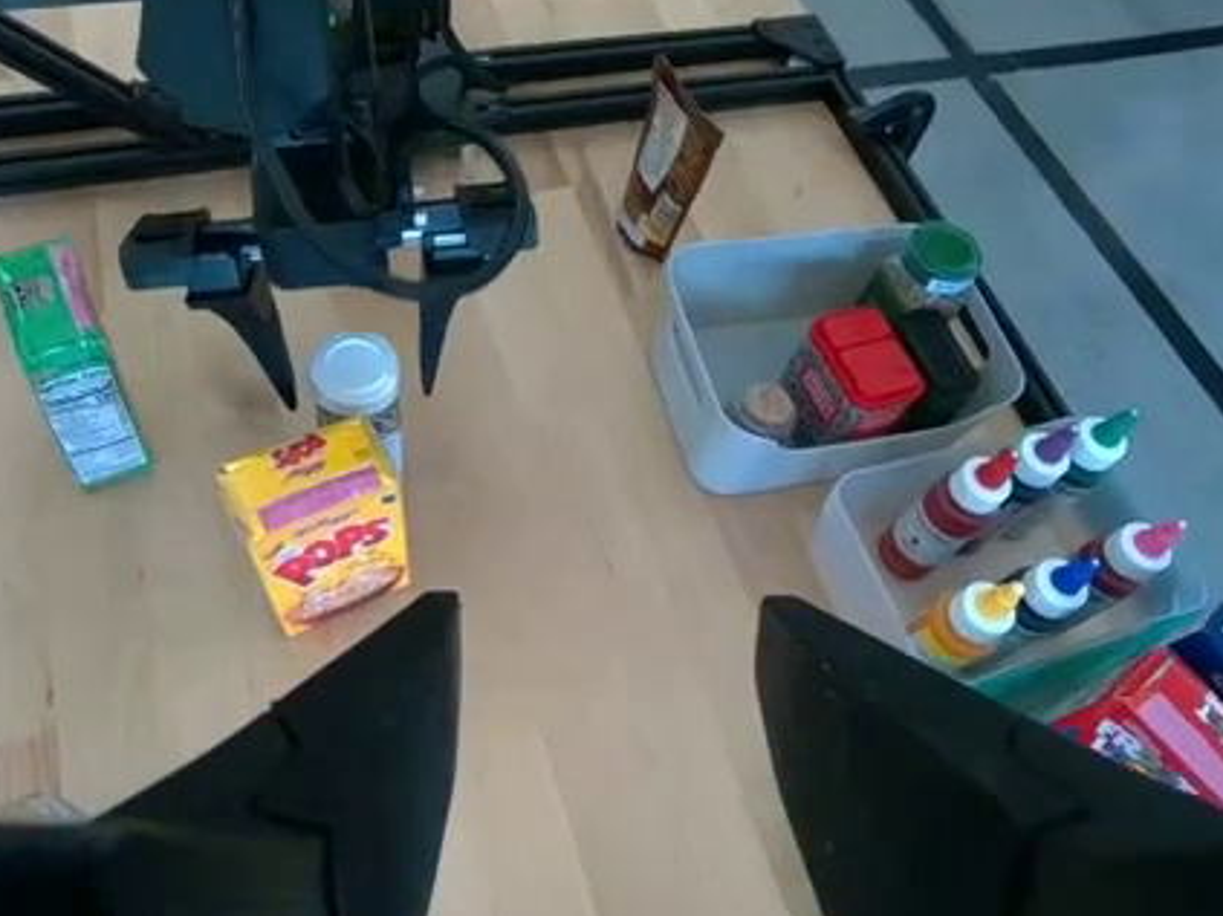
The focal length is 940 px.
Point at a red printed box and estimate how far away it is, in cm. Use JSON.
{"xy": [1160, 723], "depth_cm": 40.5}
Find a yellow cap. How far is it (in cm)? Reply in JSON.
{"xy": [1001, 599], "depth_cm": 44.5}
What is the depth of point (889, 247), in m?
0.607
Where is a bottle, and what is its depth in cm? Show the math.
Position in the image: (357, 362)
Endpoints: (317, 403), (398, 400)
Span in the image = sqrt((398 - 317)^2 + (403 - 400)^2) = 81 px
Physical span: about 3.9 cm
Distance from the camera = focal length * physical span / span in the image = 940 * 3.9 / 81 = 45.3 cm
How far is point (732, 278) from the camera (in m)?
0.597
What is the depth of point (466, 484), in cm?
56.2
